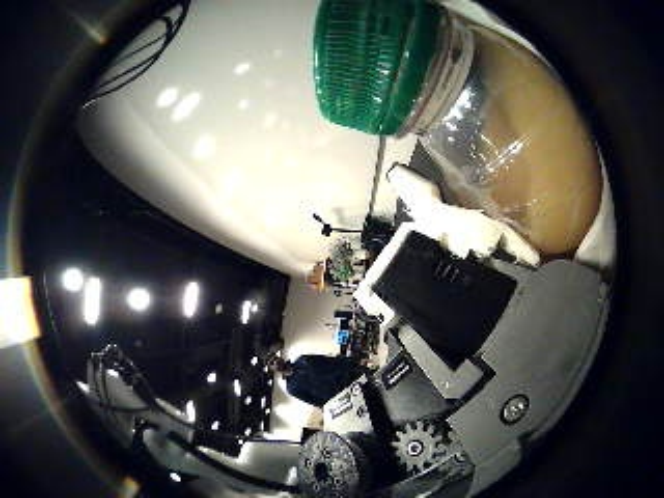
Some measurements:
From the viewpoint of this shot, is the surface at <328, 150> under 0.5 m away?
Nope.

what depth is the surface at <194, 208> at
1.611 m.

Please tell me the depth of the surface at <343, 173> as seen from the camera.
0.823 m.

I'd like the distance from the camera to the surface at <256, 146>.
0.705 m.

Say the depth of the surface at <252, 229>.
1.966 m.

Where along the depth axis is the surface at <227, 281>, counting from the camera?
4.070 m.

